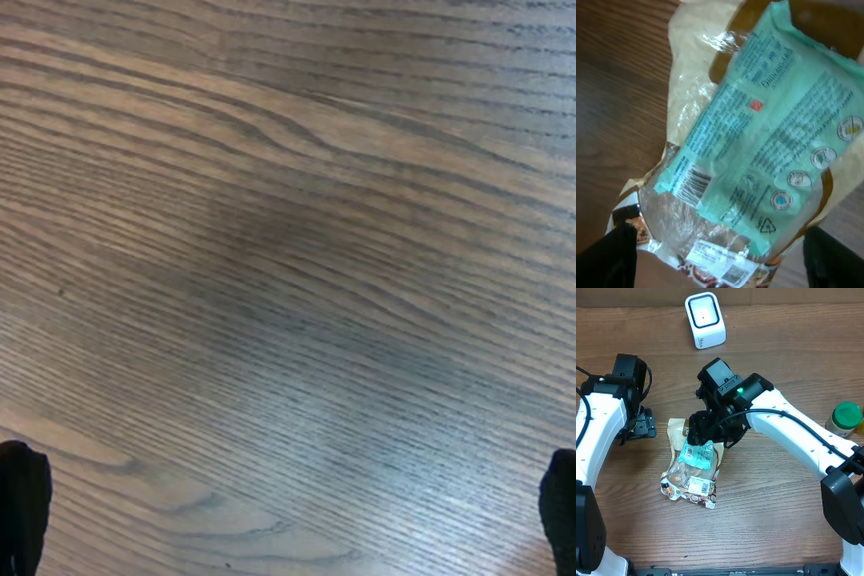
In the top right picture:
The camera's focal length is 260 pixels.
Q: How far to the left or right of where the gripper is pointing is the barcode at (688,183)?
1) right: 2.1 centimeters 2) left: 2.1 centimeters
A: 2
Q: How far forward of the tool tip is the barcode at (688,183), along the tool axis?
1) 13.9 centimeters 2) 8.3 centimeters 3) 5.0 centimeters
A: 3
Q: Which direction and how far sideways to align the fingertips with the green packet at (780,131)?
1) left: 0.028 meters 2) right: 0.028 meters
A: 2
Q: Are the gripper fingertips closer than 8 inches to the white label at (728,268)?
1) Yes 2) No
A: 1
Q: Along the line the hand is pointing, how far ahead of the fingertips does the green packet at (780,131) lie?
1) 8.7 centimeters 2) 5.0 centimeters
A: 2
